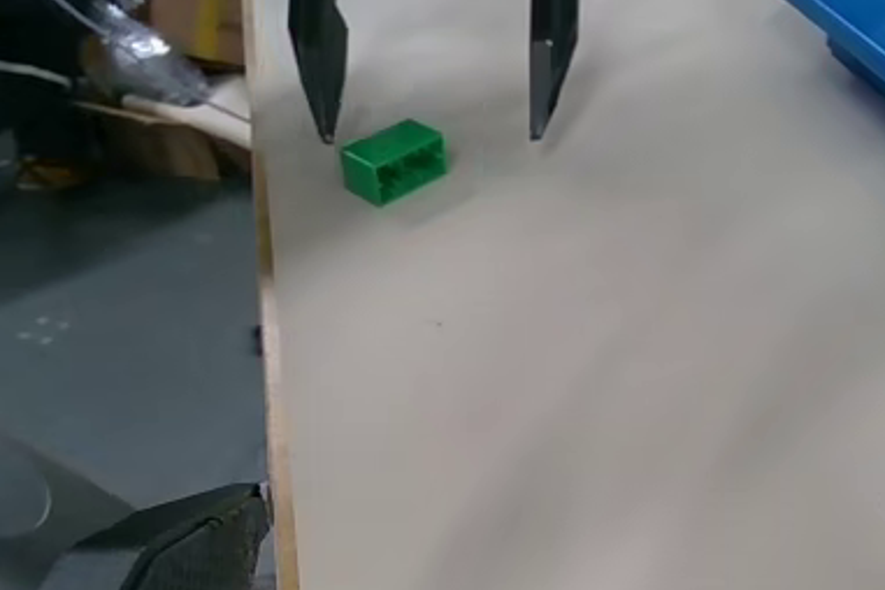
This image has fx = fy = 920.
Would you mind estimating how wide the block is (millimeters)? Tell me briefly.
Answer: I'd put it at 23 mm.
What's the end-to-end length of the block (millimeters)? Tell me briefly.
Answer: Around 37 mm, longest side.
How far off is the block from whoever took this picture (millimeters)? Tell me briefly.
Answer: It's 298 mm away.
